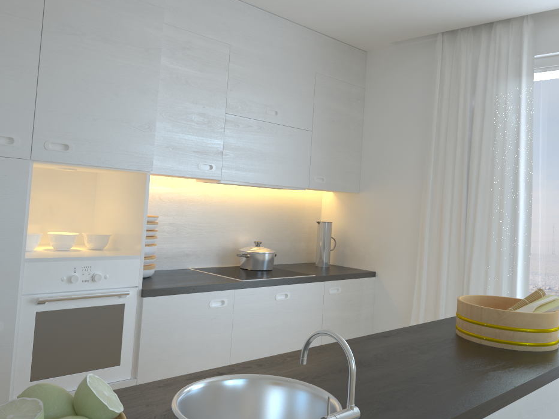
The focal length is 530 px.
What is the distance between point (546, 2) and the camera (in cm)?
303

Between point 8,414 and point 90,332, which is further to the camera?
point 90,332

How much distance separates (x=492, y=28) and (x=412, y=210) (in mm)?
1359

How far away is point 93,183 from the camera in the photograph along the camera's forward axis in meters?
3.10

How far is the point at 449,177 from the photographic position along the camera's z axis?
143 inches

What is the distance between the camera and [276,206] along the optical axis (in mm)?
4160

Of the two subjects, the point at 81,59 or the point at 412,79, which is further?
the point at 412,79

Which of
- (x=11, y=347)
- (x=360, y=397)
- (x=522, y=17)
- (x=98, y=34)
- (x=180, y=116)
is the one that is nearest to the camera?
(x=360, y=397)

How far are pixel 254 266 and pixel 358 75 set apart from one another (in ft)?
5.71

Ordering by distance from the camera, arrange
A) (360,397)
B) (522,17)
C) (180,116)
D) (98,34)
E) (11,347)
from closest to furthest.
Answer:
(360,397) → (11,347) → (98,34) → (180,116) → (522,17)

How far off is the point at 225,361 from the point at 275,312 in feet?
1.46

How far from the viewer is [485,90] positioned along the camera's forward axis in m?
3.47

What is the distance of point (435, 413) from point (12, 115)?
1.98m

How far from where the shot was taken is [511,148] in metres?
3.34

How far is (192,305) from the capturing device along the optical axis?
9.65 ft

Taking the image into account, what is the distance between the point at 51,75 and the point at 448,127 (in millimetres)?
2546

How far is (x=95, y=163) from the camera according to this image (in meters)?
2.50

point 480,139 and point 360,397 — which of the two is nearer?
point 360,397

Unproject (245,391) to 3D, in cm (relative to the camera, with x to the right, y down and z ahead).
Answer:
(-9, 49, 147)

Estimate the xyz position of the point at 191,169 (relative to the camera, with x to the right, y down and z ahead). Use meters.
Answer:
(-0.52, -0.23, 3.12)

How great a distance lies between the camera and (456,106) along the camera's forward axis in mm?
3607

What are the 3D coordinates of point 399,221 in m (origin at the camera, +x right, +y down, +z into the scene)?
(0.90, 0.09, 3.98)

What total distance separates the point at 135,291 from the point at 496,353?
1701 millimetres
